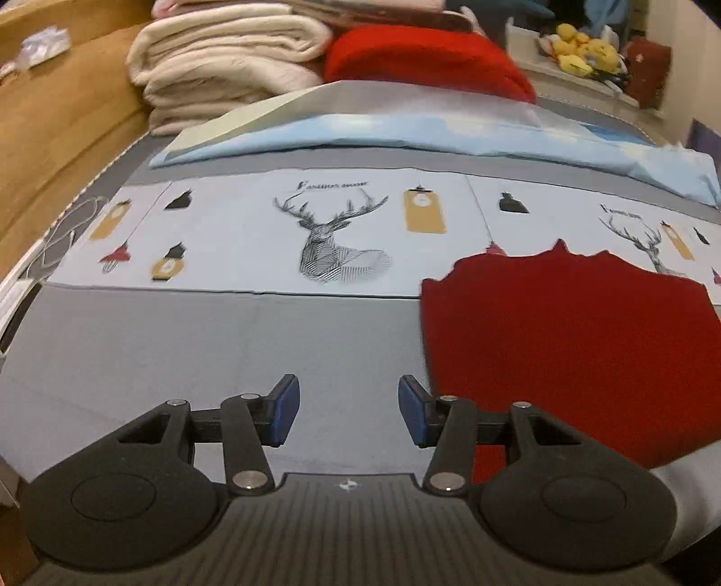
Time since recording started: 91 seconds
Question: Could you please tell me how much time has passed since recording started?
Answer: 91 seconds

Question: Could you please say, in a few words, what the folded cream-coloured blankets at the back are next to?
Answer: A folded red fabric item

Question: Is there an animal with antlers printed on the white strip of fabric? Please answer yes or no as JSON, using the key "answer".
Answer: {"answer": "yes"}

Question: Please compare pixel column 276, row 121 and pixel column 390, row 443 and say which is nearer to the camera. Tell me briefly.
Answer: Pixel column 390, row 443 is the nearer one.

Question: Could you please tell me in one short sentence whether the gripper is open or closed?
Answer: The gripper is open.

